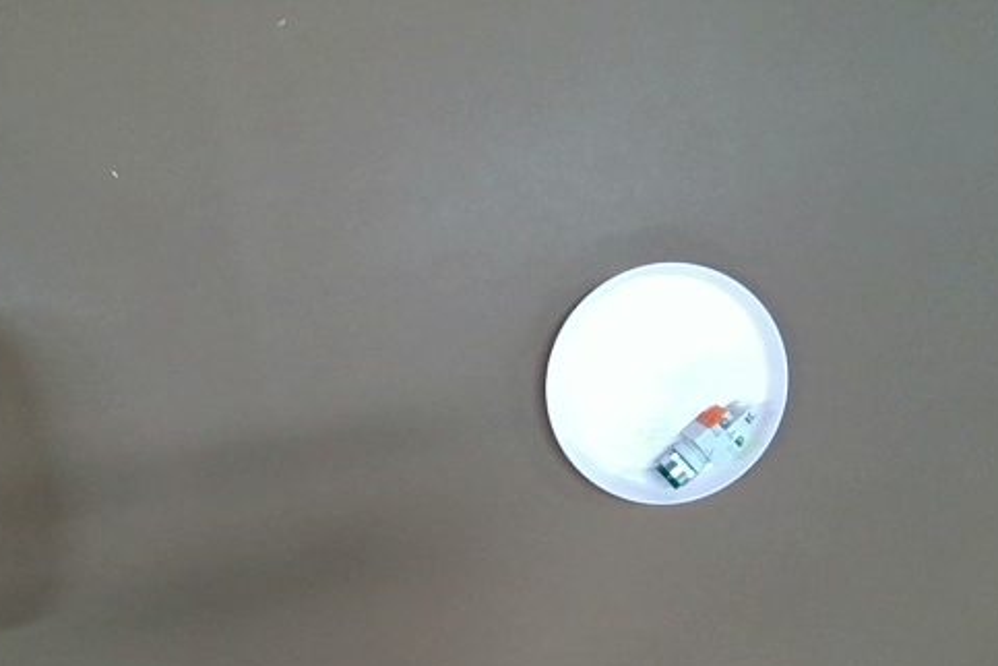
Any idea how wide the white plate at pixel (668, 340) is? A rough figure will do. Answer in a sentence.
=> I'd say 18 centimeters.
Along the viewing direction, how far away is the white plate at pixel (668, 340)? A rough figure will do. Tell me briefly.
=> About 62 centimeters.
